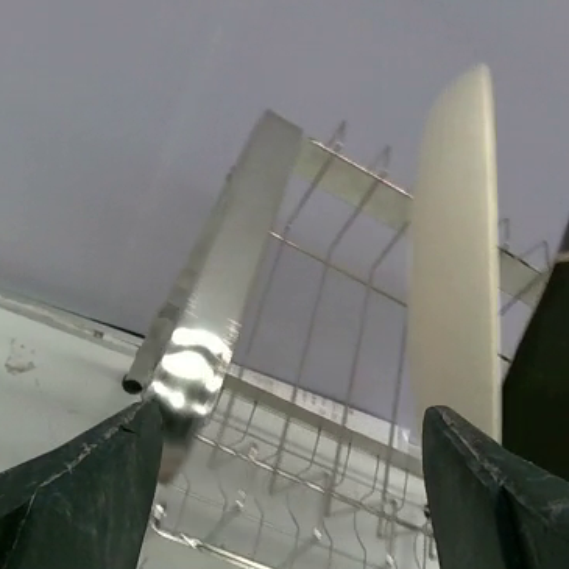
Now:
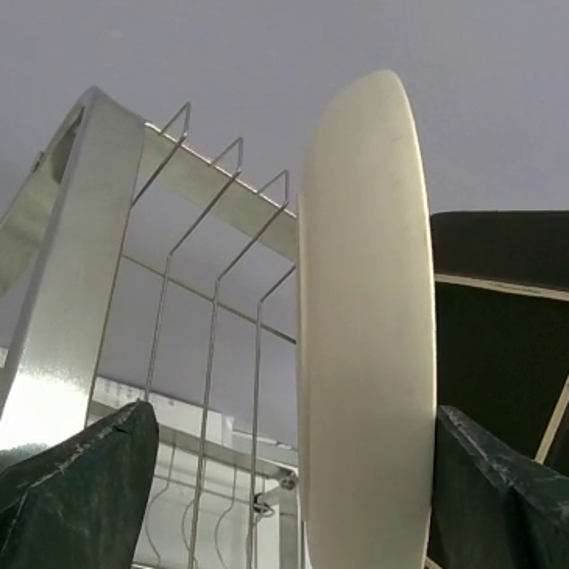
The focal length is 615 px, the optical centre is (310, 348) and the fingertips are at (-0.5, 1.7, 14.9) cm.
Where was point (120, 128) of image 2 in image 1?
[280, 137]
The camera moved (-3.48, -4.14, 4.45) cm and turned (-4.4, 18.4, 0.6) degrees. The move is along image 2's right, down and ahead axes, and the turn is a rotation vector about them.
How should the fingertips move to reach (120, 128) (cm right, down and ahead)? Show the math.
Match in image 1: (280, 137)
Lens distortion: small
Corrected for the turn = (280, 137) rotated by (4.4, -18.4, -0.6) degrees = (64, 66)
Parallax in y = 66 − 128 = -62 px
Pixels from centre = 66 − 348 = -282 px
Depth = (focal length × move down − pixels from centre × move ahead) / parallax = (615 × (-4.14) − (-282) × 4.45) / (-62) = (-2546.1 − (-1254.9)) / (-62) = -1291.2 / (-62) = 20.8 cm
Right of the camera = (x − centre x) × depth / focal length = (120 − 310) × 20.8 / 615 = -6.4 cm
Down from the camera = (y − centre y) × depth / focal length = (128 − 348) × 20.8 / 615 = -7.4 cm
From the fingertips = (right, down, depth) − fingertips = (-6.4, -7.4, 20.8) − (-0.5, 1.7, 14.9) = (-5.9, -9.1, 5.9) cm
Between the fingers? no
